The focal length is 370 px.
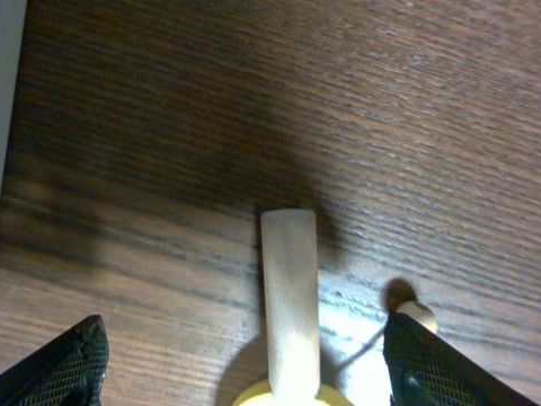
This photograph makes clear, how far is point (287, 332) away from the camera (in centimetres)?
10.6

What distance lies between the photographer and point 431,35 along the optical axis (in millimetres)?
107

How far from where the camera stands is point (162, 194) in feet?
0.348

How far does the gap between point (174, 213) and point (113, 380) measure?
0.199ft

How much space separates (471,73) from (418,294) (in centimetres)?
6.9

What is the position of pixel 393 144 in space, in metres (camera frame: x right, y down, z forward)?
(0.036, -0.017, 0.112)

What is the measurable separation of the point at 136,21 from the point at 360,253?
3.70 inches

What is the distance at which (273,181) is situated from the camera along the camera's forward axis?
11.0 centimetres

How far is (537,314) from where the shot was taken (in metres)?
0.131

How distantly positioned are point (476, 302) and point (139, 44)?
13.3 cm

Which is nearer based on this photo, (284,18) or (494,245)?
(284,18)

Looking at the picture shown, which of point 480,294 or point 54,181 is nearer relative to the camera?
point 54,181

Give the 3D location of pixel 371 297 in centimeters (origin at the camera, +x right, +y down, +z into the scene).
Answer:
(3.2, 3.0, 12.2)

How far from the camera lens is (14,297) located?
0.348 ft

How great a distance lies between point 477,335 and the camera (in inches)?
5.11

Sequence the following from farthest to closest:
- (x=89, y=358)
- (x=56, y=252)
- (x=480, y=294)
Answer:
(x=480, y=294), (x=56, y=252), (x=89, y=358)

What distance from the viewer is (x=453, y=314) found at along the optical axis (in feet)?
0.417
